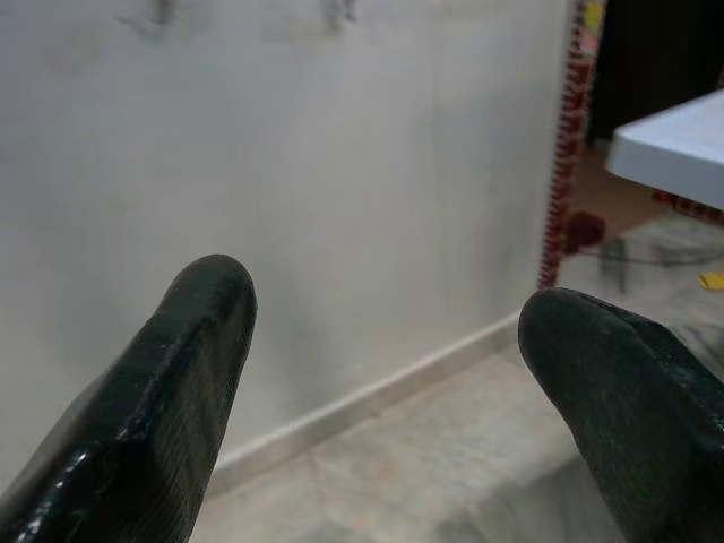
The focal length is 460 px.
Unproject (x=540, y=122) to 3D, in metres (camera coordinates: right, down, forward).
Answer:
(0.357, -0.299, 0.938)

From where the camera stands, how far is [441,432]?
40.37 inches

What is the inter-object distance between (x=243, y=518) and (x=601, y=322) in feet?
3.279

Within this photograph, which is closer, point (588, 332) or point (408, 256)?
point (588, 332)

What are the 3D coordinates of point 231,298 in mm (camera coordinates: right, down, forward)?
(-25, 5, 87)

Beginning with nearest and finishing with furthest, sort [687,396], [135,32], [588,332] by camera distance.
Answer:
[687,396], [588,332], [135,32]

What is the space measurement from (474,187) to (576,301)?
874 millimetres

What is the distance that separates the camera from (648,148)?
460 millimetres

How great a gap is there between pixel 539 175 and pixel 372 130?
0.424 meters

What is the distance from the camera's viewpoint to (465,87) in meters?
0.831

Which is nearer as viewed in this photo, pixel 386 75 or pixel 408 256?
pixel 386 75

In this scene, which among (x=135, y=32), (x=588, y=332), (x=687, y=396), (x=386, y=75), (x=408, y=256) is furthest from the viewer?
(x=408, y=256)

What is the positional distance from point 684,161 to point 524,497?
0.710 metres

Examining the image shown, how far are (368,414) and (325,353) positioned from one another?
0.233m

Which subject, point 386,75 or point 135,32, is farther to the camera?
point 386,75

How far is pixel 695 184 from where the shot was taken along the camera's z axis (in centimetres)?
43.0

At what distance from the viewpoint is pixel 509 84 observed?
2.844 ft

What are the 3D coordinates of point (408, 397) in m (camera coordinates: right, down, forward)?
(0.105, 0.310, 1.112)

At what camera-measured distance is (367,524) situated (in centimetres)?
88.0

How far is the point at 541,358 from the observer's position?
9.9 centimetres

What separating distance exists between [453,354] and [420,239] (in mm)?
354

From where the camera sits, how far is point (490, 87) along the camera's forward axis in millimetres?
852

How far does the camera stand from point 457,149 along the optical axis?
87.3cm
